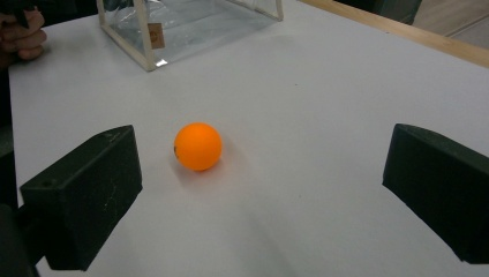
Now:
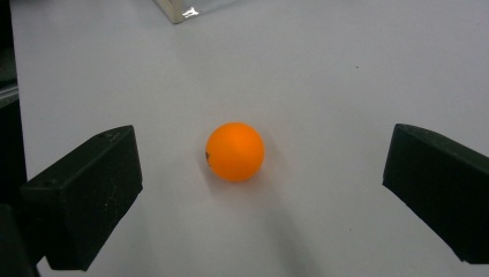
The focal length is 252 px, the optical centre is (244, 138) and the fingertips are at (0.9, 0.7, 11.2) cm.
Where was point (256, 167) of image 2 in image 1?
[216, 157]
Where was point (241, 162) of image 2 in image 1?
[202, 150]
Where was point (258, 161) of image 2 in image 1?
[218, 151]
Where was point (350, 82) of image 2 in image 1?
[291, 95]
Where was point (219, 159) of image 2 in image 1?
[185, 149]
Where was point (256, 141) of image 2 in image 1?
[215, 136]
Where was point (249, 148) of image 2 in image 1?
[210, 140]
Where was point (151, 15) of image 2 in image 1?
[129, 68]
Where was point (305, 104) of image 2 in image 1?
[256, 114]
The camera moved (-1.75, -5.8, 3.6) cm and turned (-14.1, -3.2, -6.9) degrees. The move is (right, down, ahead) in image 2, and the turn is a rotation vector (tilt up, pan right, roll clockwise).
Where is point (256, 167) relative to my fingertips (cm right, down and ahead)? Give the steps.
Match in image 1: (216, 157)
Lens distortion: small
Corrected for the turn = (216, 157) rotated by (14.1, 3.2, 6.9) degrees = (232, 92)
Shift in y = 92 − 167 = -75 px
Pixels from centre = 92 − 138 = -46 px
Depth = (focal length × move down − pixels from centre × move ahead) / shift = (252 × (-5.8) − (-46) × 3.6) / (-75) = (-1461.6 − (-165.6)) / (-75) = -1296 / (-75) = 17.3 cm
Right of the camera = (x − centre x) × depth / focal length = (256 − 244) × 17.3 / 252 = 0.8 cm
Down from the camera = (y − centre y) × depth / focal length = (167 − 138) × 17.3 / 252 = 2.0 cm
From the fingertips = (right, down, depth) − fingertips = (0.8, 2.0, 17.3) − (0.9, 0.7, 11.2) = (-0.1, 1.3, 6.1) cm
Between the fingers? no
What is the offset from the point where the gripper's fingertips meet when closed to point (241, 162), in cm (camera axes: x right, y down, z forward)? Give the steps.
Match in image 1: (202, 150)
Lens distortion: small
Corrected for the turn = (202, 150) rotated by (14.1, 3.2, 6.9) degrees = (218, 83)
Shift in y = 83 − 162 = -79 px
Pixels from centre = 83 − 138 = -55 px
Depth = (focal length × move down − pixels from centre × move ahead) / shift = (252 × (-5.8) − (-55) × 3.6) / (-79) = (-1461.6 − (-198)) / (-79) = -1263.6 / (-79) = 16.0 cm
Right of the camera = (x − centre x) × depth / focal length = (241 − 244) × 16.0 / 252 = -0.2 cm
Down from the camera = (y − centre y) × depth / focal length = (162 − 138) × 16.0 / 252 = 1.5 cm
From the fingertips = (right, down, depth) − fingertips = (-0.2, 1.5, 16.0) − (0.9, 0.7, 11.2) = (-1.1, 0.8, 4.8) cm
Between the fingers? no
